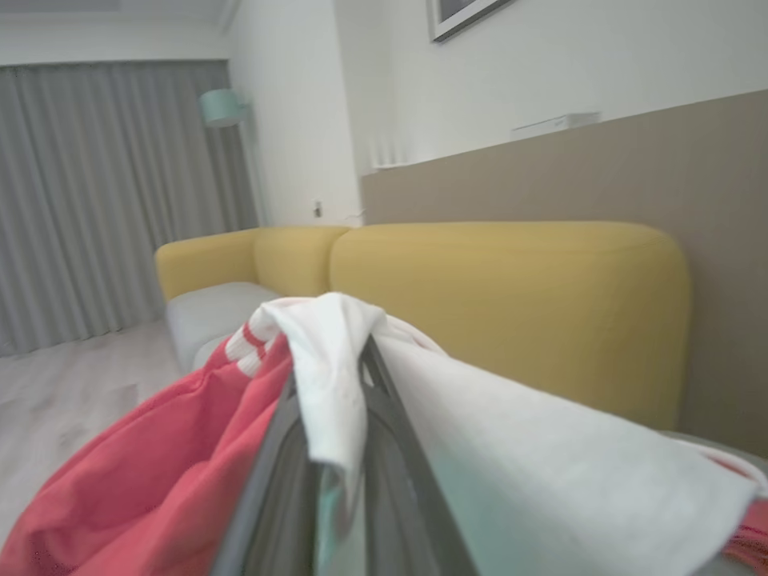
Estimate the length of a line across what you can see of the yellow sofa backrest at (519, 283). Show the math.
Physical size ≈ 103.0 cm
Endpoints: (356, 229), (686, 339)
Size in the image = sqrt((686 - 356)^2 + (339 - 229)^2) = 348 px
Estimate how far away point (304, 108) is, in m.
2.191
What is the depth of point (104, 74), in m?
2.959
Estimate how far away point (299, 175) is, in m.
2.504
